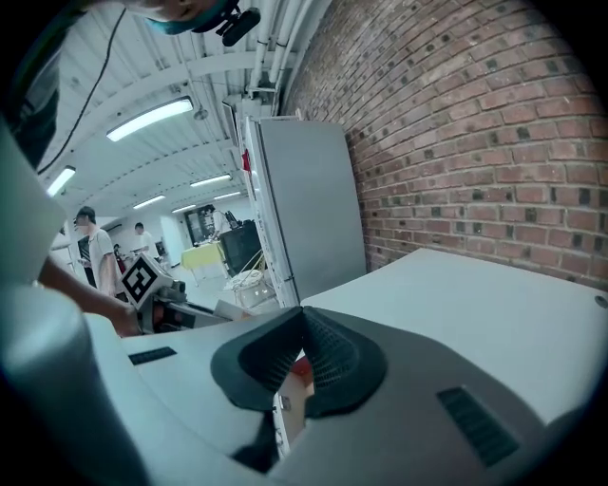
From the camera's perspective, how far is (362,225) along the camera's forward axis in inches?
36.75

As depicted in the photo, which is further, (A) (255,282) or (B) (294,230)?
(A) (255,282)

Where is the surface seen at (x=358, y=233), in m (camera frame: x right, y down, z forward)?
(0.331, -0.053, 0.841)

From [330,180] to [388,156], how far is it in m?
0.323

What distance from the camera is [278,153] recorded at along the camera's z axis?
2.048 ft

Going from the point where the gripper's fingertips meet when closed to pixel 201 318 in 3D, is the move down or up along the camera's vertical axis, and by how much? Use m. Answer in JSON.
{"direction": "down", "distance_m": 0.054}

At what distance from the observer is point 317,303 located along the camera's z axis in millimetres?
393

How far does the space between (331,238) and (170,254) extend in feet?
18.985

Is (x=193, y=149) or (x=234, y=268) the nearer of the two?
(x=234, y=268)

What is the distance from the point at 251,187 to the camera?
3.607ft

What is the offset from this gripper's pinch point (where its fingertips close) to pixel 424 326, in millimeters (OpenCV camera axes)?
(251, 119, 110)

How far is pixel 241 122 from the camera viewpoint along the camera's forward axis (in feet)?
3.305

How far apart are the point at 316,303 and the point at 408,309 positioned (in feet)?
0.792

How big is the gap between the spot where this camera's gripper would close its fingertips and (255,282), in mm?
1242

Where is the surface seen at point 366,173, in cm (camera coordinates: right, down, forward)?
(36.5, -40.4, 76.1)

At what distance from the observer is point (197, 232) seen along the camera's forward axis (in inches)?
156.85

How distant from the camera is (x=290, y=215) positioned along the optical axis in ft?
2.248

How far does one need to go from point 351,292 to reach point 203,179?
484.4 cm

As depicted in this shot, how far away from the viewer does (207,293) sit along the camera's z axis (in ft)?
7.751

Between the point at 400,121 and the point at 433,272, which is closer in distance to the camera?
the point at 433,272

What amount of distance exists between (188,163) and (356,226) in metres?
4.341

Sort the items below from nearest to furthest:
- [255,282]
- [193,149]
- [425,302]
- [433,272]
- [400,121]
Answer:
1. [425,302]
2. [433,272]
3. [400,121]
4. [255,282]
5. [193,149]

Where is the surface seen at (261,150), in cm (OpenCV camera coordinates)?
(-20.1, -43.2, 59.7)

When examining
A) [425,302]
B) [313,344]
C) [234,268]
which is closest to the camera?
[313,344]

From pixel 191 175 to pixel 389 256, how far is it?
5246mm

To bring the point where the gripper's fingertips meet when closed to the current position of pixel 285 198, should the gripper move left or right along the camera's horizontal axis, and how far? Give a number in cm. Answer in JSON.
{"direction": "left", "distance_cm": 8.3}

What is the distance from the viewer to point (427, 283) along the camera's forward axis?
1.094 ft
